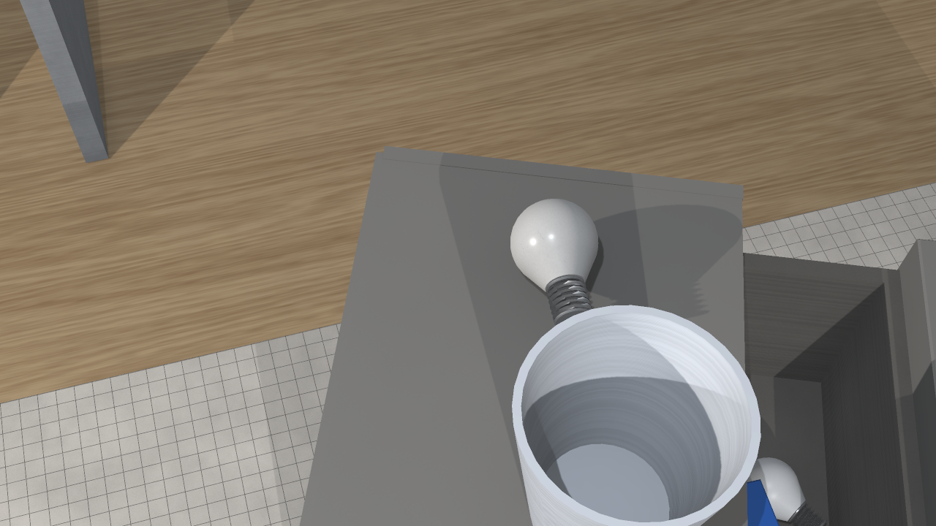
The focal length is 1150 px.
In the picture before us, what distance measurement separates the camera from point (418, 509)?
0.44m

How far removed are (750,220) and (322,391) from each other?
4.351ft

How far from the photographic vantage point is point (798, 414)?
0.62 metres

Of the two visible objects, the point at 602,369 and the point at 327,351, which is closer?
the point at 602,369

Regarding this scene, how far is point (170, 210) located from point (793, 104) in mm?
1214

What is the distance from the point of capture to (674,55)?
7.602 ft

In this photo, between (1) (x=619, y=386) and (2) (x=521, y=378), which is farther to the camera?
(1) (x=619, y=386)

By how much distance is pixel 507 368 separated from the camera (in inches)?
18.75

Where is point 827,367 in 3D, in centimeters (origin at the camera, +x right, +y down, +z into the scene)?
(19.4, 5.6, 61.9)

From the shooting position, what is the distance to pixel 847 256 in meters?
1.04

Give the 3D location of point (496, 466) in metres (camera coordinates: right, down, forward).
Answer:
(0.011, 0.080, 0.452)

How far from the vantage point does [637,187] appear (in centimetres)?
53.0

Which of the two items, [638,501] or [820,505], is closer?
[638,501]

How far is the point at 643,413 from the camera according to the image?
0.43 m

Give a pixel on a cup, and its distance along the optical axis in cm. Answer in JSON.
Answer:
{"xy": [632, 421], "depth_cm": 43.9}

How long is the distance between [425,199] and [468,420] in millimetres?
112

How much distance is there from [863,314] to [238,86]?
1.82m

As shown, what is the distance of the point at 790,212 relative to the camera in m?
2.11
